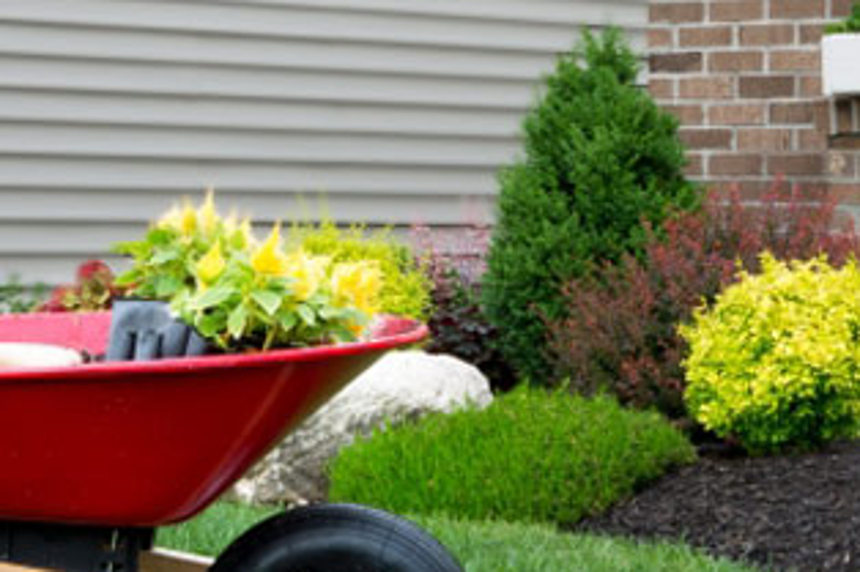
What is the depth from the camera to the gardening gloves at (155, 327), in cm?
441.4
